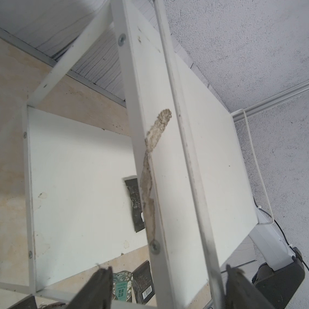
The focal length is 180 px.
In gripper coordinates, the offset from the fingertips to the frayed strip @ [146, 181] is 0.9cm left, 3.5cm up and 2.9cm forward.
